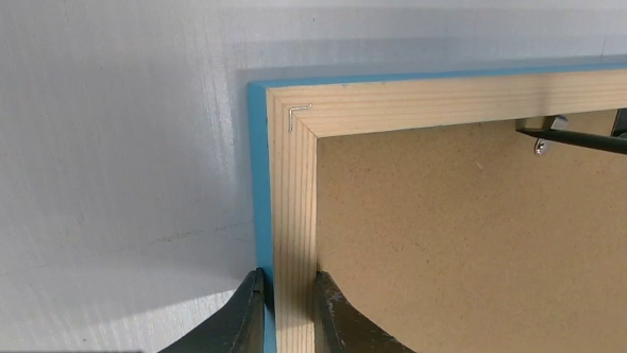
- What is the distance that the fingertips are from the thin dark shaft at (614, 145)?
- 0.112 m
